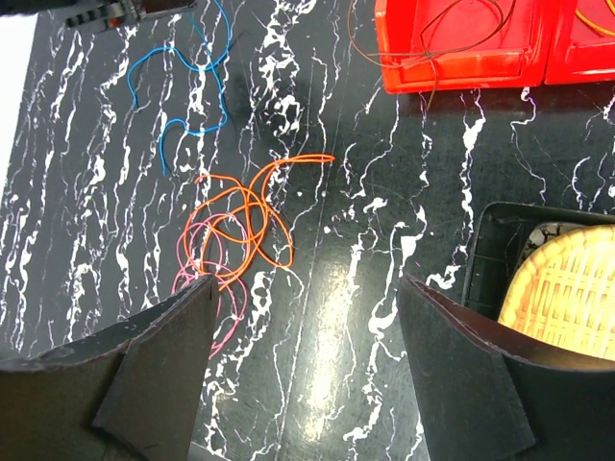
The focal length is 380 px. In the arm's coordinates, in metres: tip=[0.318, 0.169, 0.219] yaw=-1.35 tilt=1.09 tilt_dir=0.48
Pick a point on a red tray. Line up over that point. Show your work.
Red tray: pixel (511, 60)
Spot straight below the gripper: (410, 289)
Error right in the image ≈ 0.091 m
Error up in the image ≈ 0.165 m
Image right, in the arm's axes = (cos(yaw), sin(yaw)) = (cos(-1.35), sin(-1.35)) = (0.219, -0.976)
Image up, in the arm's axes = (-sin(yaw), cos(yaw)) = (0.976, 0.219)
Move = error right · image right + error up · image up = 0.091 · (0.219, -0.976) + 0.165 · (0.976, 0.219) = (0.181, -0.053) m
New position = tip + move = (0.318, 0.169) + (0.181, -0.053) = (0.499, 0.116) m
Length of the move = √(0.181² + (-0.053)²) = 0.189 m
Lined up to begin with (within 0.02 m)? 0.189 ≥ 0.02, so no
